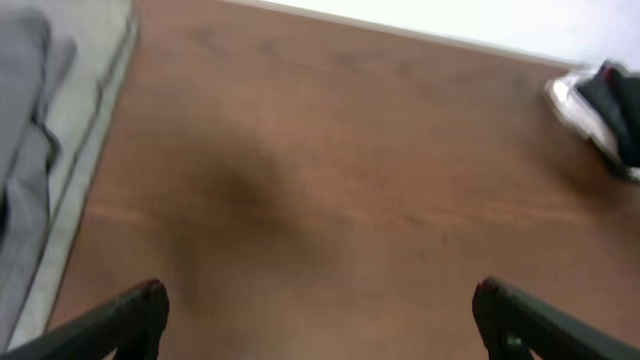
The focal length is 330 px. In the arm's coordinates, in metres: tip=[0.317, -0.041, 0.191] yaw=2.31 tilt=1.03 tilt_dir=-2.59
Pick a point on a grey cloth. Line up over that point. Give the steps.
Grey cloth: at (36, 58)
Where the gripper would land: (247, 346)
Gap right in the image: about -0.218 m
Gap up in the image: about 0.221 m
Image right, in the arm's axes = (cos(yaw), sin(yaw)) = (cos(2.31), sin(2.31)) = (-0.674, 0.739)
Image up, in the arm's axes = (-sin(yaw), cos(yaw)) = (-0.739, -0.674)
Move = gap right * image right + gap up * image up = -0.218 * (-0.674, 0.739) + 0.221 * (-0.739, -0.674) = (-0.016, -0.310) m
Goal = tip + move = (0.317, -0.041) + (-0.016, -0.310) = (0.301, -0.351) m
Distance to move = sqrt((-0.016)^2 + (-0.310)^2) = 0.310 m
Lined up to begin with (within 0.02 m)? 0.310 >= 0.02, so no
